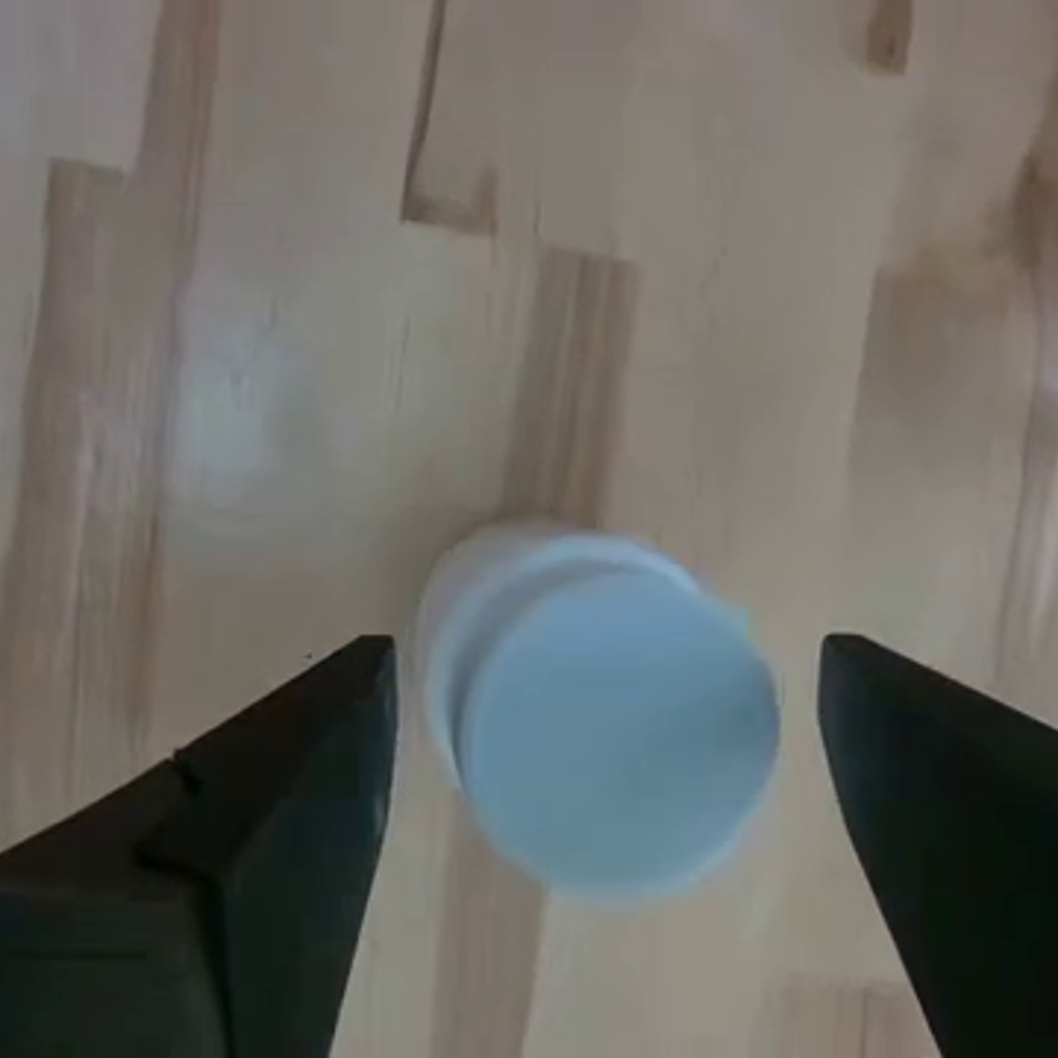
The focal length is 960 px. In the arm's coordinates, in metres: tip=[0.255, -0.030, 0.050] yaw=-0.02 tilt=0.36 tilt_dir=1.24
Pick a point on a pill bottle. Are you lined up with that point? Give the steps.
Pill bottle: at (592, 721)
Where the gripper would land: (637, 690)
Offset right in the image ≈ -0.008 m
Offset up in the image ≈ -0.001 m
Image right, in the arm's axes = (cos(yaw), sin(yaw)) = (cos(-0.02), sin(-0.02)) = (1.000, -0.020)
Image up, in the arm's axes = (-sin(yaw), cos(yaw)) = (0.020, 1.000)
Move = offset right × image right + offset up × image up = -0.008 × (1.000, -0.020) + (-0.001) × (0.020, 1.000) = (-0.008, -0.001) m
Goal = tip + move = (0.255, -0.030) + (-0.008, -0.001) = (0.247, -0.031) m
Length of the move = √((-0.008)² + (-0.001)²) = 0.008 m
Lined up (within 0.02 m)? 0.008 < 0.02, so yes
